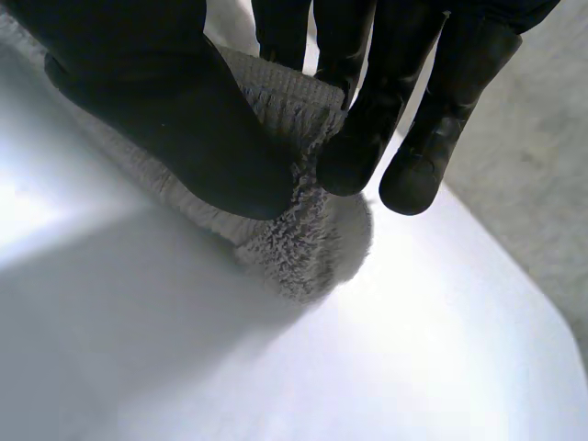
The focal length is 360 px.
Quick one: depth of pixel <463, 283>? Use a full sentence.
Pixel <463, 283> has a depth from the camera of 36.1 centimetres.
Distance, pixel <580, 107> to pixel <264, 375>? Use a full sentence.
The segment joining pixel <580, 107> and pixel <264, 375> has a length of 52.5 centimetres.
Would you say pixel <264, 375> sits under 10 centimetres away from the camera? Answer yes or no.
no
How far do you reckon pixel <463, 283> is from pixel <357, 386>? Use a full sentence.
The 3D distance between pixel <463, 283> and pixel <357, 386> comes to 22.2 centimetres.
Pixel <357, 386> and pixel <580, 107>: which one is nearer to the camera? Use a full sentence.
Of pixel <357, 386> and pixel <580, 107>, nearest the camera position is pixel <357, 386>.
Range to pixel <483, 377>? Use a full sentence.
The z-distance from the camera to pixel <483, 377> is 27.4 centimetres.
